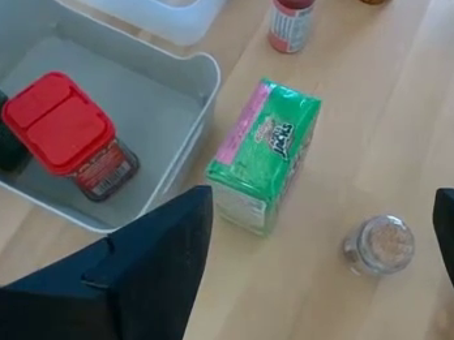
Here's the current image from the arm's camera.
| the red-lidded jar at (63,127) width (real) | 5 cm |
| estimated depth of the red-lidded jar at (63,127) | 26 cm |
